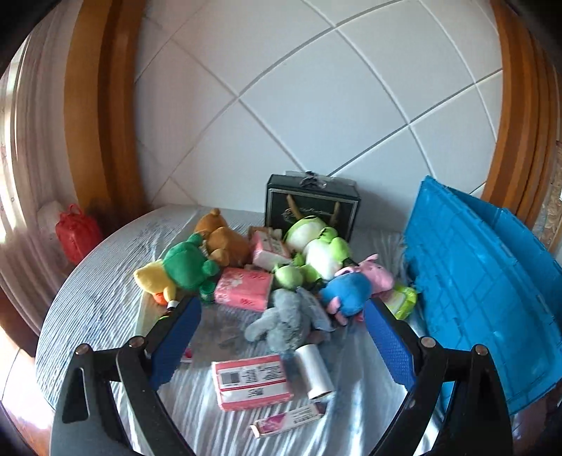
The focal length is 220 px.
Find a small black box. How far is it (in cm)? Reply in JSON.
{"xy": [328, 198], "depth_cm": 59.7}
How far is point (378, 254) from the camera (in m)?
0.646
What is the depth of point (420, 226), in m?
0.478
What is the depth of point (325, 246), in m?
0.526
